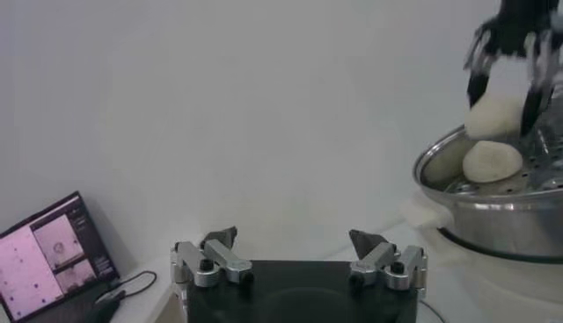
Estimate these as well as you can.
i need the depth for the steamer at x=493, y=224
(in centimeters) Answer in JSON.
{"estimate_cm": 29.5}

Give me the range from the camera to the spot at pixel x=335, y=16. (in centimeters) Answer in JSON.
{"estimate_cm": 63.5}

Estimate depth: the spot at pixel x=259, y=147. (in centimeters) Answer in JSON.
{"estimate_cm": 70.8}

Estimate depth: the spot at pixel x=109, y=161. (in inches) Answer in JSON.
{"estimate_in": 29.3}

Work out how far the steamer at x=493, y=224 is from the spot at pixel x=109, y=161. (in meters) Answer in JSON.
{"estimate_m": 0.807}

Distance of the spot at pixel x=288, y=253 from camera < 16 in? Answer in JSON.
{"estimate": false}

